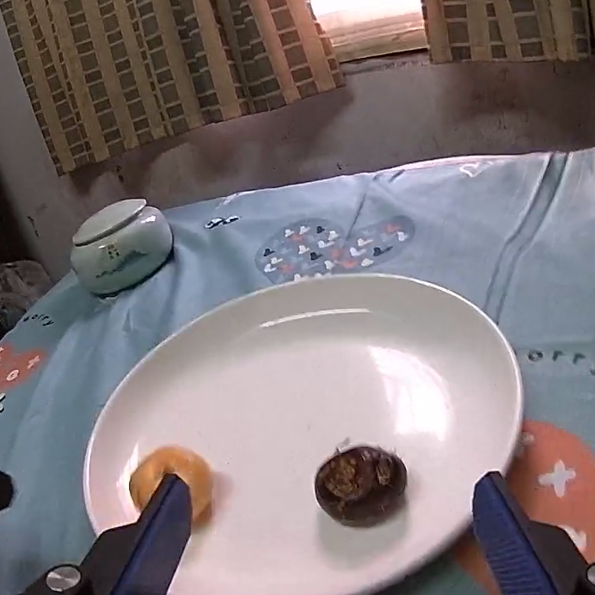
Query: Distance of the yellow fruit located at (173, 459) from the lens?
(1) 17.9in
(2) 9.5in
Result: 2
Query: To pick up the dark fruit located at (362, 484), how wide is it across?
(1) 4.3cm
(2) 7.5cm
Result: 1
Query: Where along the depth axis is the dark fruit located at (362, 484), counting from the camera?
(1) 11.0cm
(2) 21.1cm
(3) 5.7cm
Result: 2
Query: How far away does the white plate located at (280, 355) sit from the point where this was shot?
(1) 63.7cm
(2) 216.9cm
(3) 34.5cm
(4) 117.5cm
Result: 3
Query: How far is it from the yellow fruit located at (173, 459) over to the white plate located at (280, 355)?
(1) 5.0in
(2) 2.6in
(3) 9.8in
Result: 1
